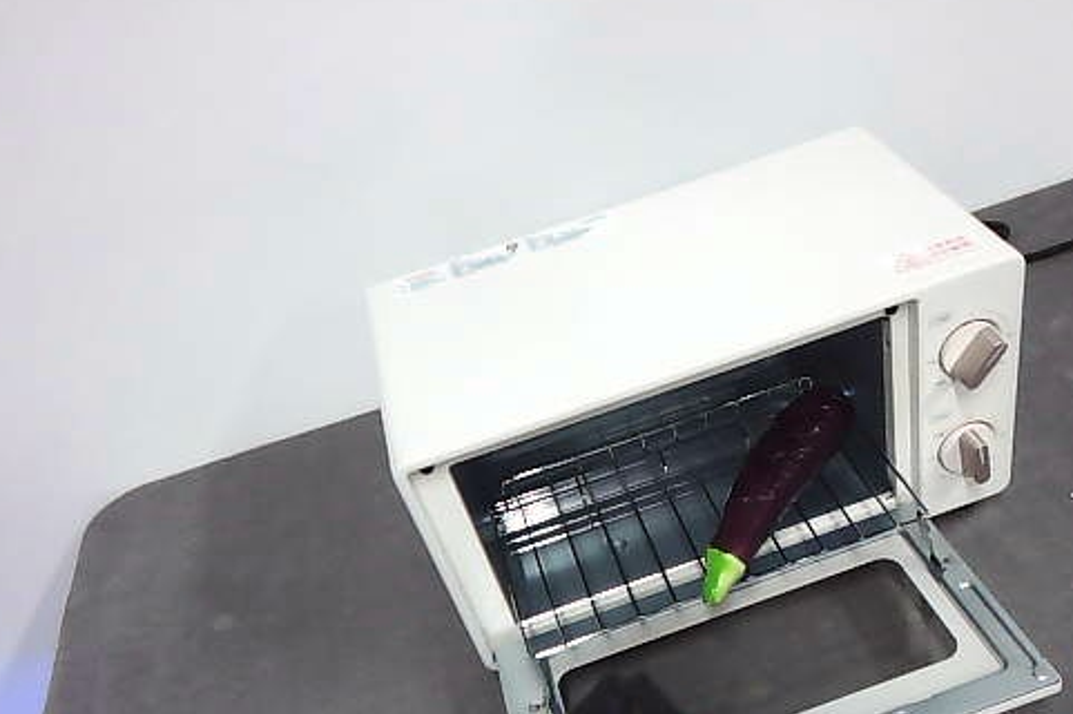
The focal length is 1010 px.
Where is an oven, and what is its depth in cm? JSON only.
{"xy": [652, 280], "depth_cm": 60.4}
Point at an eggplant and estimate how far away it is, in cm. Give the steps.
Location: (779, 476)
Edges: (739, 470), (788, 506)
Span in pixels = sqrt((788 - 739)^2 + (506 - 470)^2) = 61 px
True span ≈ 3.6 cm
Distance = focal length * true span / span in pixels = 1010 * 3.6 / 61 = 59.6 cm
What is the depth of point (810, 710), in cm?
61.0
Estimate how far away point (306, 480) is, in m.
0.887
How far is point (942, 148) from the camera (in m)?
0.935
